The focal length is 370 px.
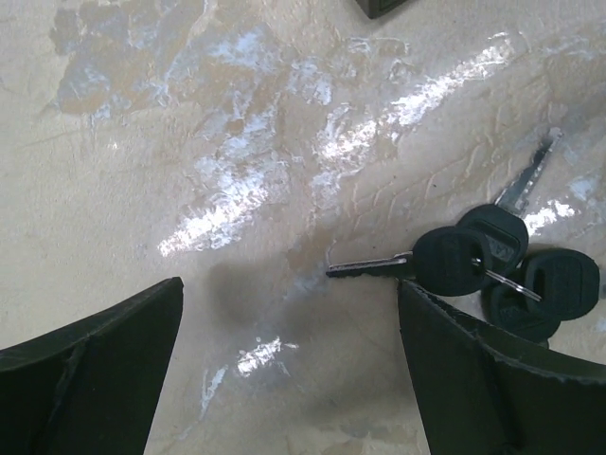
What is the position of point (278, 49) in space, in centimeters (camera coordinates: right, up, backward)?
(-1.2, 7.4, -15.1)

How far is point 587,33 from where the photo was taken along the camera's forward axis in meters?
0.134

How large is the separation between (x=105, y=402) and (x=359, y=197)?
109mm

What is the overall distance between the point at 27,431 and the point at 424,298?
0.348ft

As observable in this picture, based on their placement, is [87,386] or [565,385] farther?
[87,386]

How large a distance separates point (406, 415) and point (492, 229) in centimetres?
8.6

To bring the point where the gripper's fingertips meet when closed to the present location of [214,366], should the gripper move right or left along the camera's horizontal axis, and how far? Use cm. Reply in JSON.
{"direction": "left", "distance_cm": 3.5}

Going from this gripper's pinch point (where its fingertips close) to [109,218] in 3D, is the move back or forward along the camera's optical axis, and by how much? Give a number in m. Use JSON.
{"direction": "forward", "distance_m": 0.022}

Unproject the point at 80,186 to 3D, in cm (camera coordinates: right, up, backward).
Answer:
(-10.7, 2.1, -17.1)

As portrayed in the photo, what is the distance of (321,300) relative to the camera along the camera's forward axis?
0.158 metres

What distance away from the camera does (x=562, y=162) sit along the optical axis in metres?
0.139

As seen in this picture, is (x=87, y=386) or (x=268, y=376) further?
(x=268, y=376)

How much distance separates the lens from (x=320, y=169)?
15.3 centimetres

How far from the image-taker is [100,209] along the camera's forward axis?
170 millimetres

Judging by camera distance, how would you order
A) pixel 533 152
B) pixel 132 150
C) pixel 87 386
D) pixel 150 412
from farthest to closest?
pixel 132 150 > pixel 533 152 > pixel 150 412 > pixel 87 386

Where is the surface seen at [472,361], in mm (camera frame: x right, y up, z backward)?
(37, -29, -82)

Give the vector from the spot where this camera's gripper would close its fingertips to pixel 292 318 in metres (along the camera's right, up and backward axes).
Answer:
(0.001, -0.014, -0.013)

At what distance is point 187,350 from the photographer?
0.170 metres

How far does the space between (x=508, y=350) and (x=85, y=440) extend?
3.85 inches

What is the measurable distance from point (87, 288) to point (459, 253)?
168 mm

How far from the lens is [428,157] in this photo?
0.480ft

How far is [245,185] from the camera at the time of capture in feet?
0.521

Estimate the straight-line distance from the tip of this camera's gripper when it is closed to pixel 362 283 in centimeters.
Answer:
3.1

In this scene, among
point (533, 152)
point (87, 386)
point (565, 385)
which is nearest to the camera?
point (565, 385)

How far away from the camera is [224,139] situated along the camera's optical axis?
15.8 centimetres
